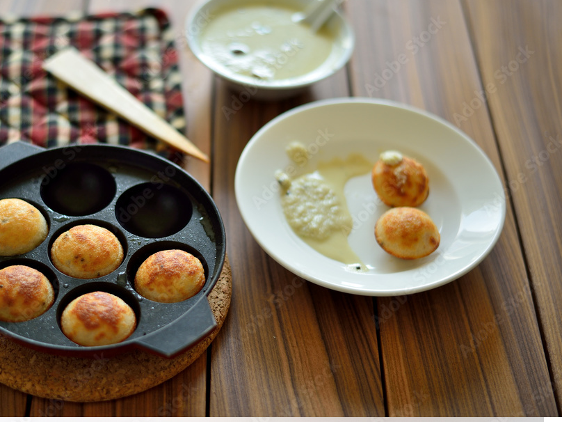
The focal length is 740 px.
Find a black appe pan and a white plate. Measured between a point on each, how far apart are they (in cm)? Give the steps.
Black appe pan: at (104, 202), depth ≈ 50.6 cm
White plate: at (370, 136), depth ≈ 56.3 cm
Offset in the image plane ≈ 20.0 cm
Depth offset = 56.3 - 50.6 = 5.7 cm
Distance = sqrt(offset in the image plane^2 + depth offset^2) = sqrt(20.0^2 + 5.7^2) = 20.8 cm
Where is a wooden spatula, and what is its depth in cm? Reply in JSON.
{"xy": [114, 98], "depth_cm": 58.9}
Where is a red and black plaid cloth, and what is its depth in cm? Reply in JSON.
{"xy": [33, 94], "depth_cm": 59.6}
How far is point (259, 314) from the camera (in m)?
0.49
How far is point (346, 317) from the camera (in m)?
0.49
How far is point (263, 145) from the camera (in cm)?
53.8
